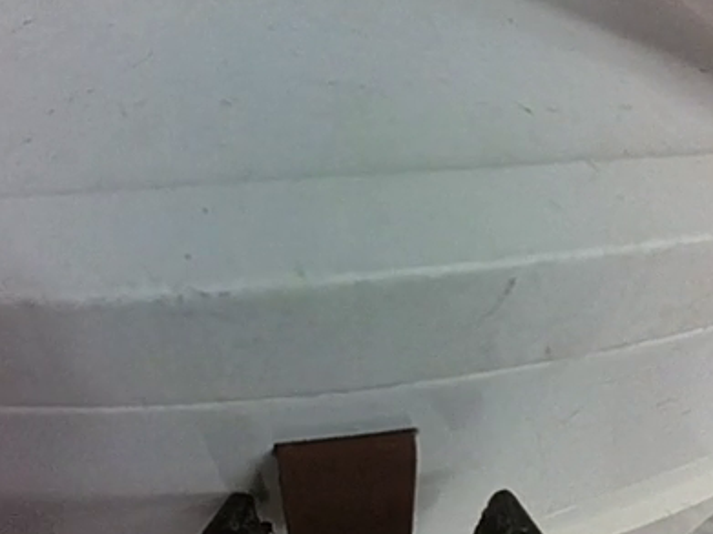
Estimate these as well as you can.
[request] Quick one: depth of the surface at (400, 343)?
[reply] Estimated at 68 millimetres.
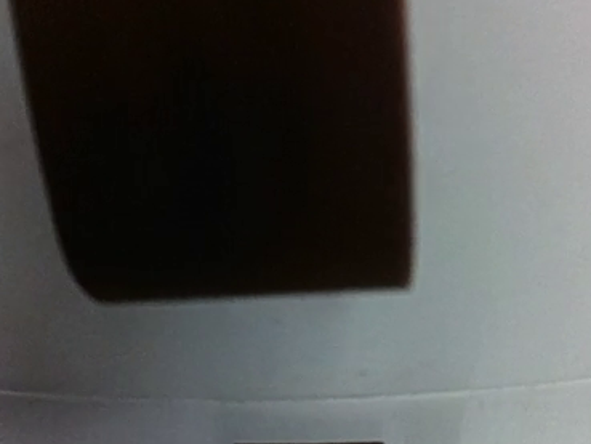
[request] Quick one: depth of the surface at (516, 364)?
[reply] Estimated at 66 millimetres.
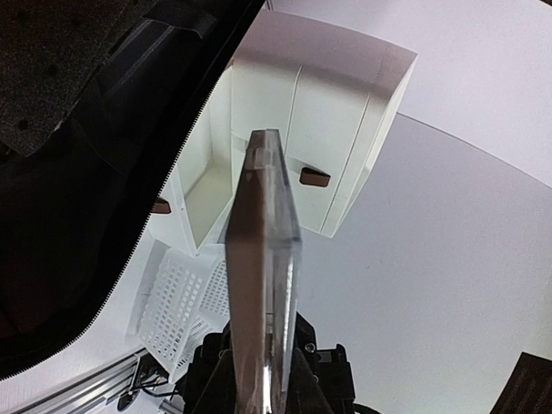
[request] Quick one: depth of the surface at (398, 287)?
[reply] Estimated at 743 millimetres.
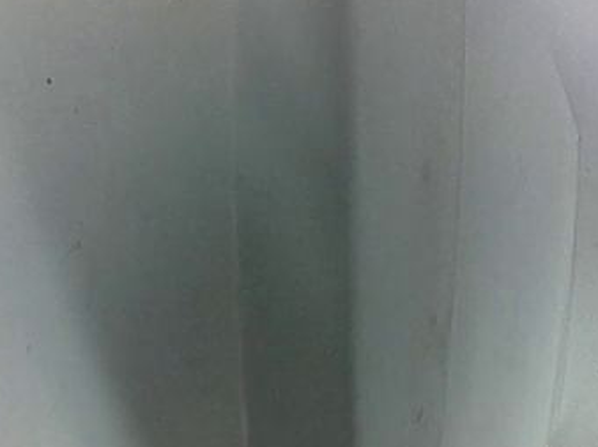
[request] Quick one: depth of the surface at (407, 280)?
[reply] Estimated at 67 millimetres.
